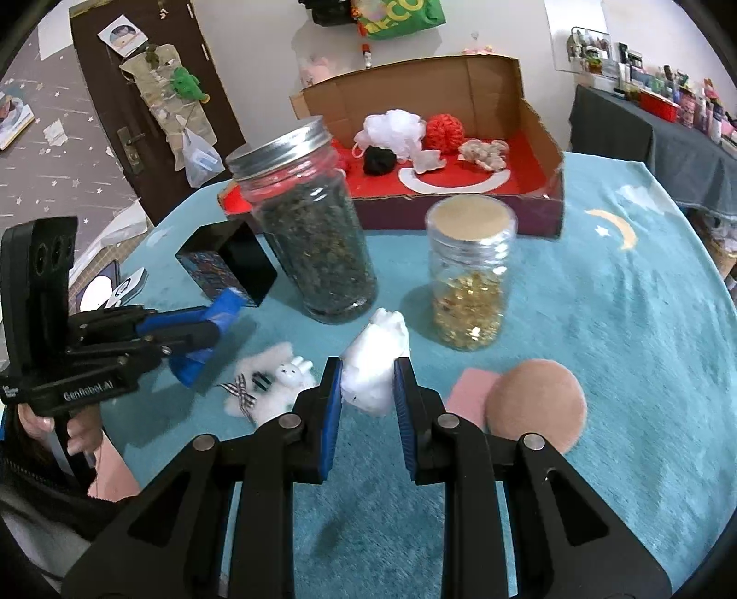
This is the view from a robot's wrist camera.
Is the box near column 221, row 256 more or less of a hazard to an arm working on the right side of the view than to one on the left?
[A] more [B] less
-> [B]
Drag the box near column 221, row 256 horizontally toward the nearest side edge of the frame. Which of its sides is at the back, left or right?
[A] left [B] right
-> [B]
